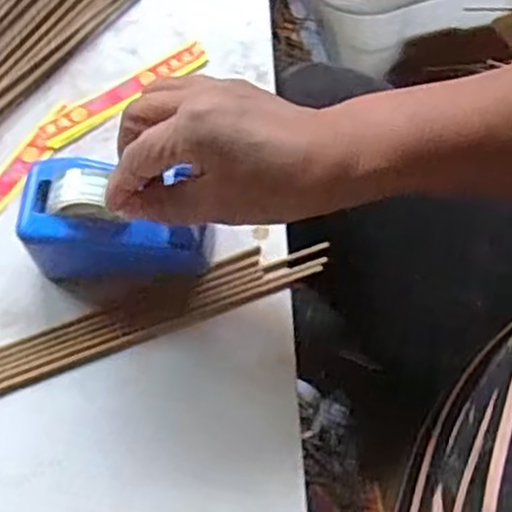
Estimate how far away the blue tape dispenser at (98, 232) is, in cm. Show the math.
Endpoints: (16, 233), (207, 234)
True size ≈ 10.7 cm
Apparent size = √((207 - 16)² + (234 - 233)²) = 191 px
Focal length ≈ 760 px
Distance from the camera = focal length · true size / apparent size = 760 · 10.7 / 191 = 42.6 cm
